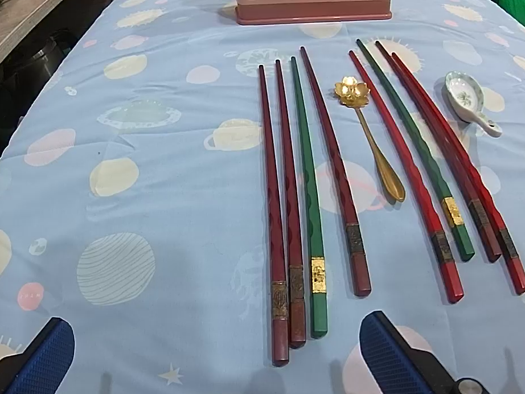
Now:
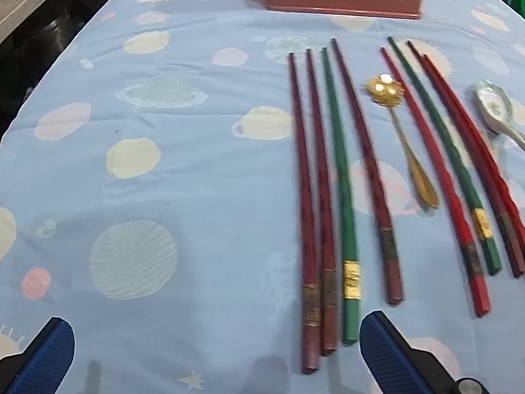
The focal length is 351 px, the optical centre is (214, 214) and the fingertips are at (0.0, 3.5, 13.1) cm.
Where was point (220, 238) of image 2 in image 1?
[194, 244]
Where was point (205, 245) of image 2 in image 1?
[180, 252]
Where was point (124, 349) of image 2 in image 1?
[110, 350]
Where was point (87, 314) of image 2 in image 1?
[77, 320]
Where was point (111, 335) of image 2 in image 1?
[98, 338]
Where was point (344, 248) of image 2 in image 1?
[310, 246]
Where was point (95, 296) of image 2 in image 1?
[83, 304]
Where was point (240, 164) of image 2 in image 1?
[212, 175]
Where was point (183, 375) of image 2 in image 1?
[163, 371]
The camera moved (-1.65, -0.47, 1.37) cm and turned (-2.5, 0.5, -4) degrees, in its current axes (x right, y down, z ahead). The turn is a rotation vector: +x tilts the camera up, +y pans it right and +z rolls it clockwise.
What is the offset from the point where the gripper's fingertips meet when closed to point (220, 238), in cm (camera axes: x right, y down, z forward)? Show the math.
Match in image 1: (194, 244)
Lens distortion: small
Without the rotation = (194, 244) rotated by (2.5, -0.5, 4) degrees = (189, 227)
Shift in x = 189 - 220 = -31 px
Pixels from centre = 189 - 214 = -25 px
Depth = (focal length × move right - pixels from centre × move ahead) / shift = (351 × (-1.65) - (-25) × 1.37) / (-31) = (-579.15 - (-34.25)) / (-31) = -544.9 / (-31) = 17.6 cm
Right of the camera = (x - centre x) × depth / focal length = (220 - 214) × 17.6 / 351 = 0.3 cm
Down from the camera = (y - centre y) × depth / focal length = (238 - 214) × 17.6 / 351 = 1.2 cm
Offset = (right, down, depth) - fingertips = (0.3, 1.2, 17.6) - (0.0, 3.5, 13.1) = (0.3, -2.3, 4.5) cm
Between the fingers? no
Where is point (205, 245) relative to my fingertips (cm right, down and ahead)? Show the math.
Match in image 1: (180, 252)
Lens distortion: small
Without the rotation = (180, 252) rotated by (2.5, -0.5, 4) degrees = (175, 234)
Shift in x = 175 - 205 = -30 px
Pixels from centre = 175 - 214 = -39 px
Depth = (focal length × move right - pixels from centre × move ahead) / shift = (351 × (-1.65) - (-39) × 1.37) / (-30) = (-579.15 - (-53.43)) / (-30) = -525.72 / (-30) = 17.5 cm
Right of the camera = (x - centre x) × depth / focal length = (205 - 214) × 17.5 / 351 = -0.4 cm
Down from the camera = (y - centre y) × depth / focal length = (245 - 214) × 17.5 / 351 = 1.5 cm
Offset = (right, down, depth) - fingertips = (-0.4, 1.5, 17.5) - (0.0, 3.5, 13.1) = (-0.4, -2.0, 4.4) cm
Between the fingers? no
